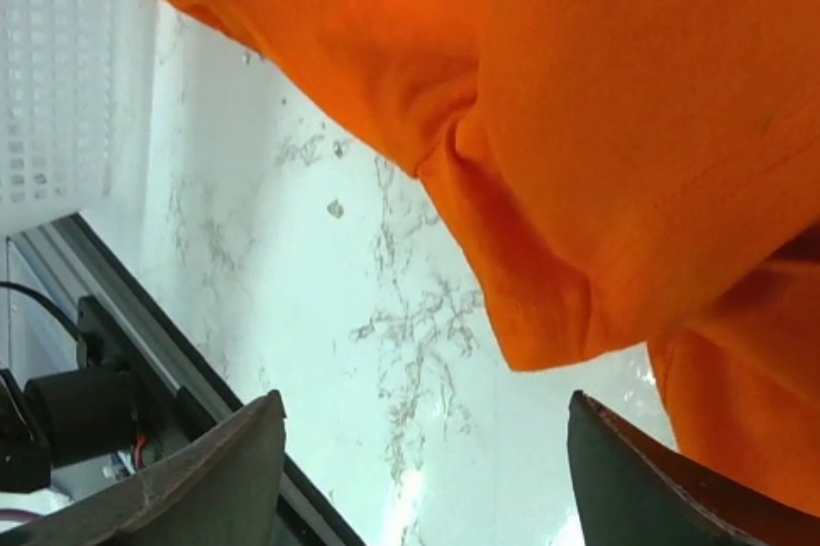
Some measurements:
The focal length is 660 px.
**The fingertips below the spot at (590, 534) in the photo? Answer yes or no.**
No.

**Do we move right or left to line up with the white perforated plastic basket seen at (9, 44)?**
My answer: left.

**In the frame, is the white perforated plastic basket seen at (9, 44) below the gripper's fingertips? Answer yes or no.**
No.

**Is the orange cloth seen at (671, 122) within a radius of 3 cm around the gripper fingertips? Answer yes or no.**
No.

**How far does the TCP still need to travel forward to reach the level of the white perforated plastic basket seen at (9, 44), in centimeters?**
27.0 cm forward.

